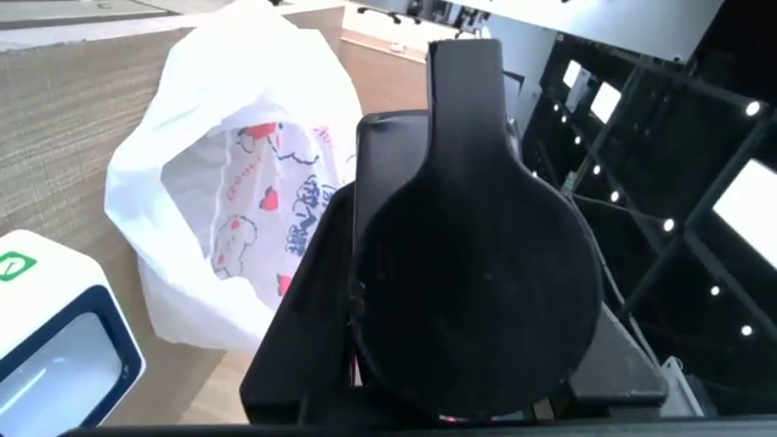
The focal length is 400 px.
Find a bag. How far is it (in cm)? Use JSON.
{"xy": [231, 181], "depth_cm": 46.6}
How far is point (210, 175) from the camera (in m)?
0.419
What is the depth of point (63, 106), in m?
0.238
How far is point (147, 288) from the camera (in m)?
0.350
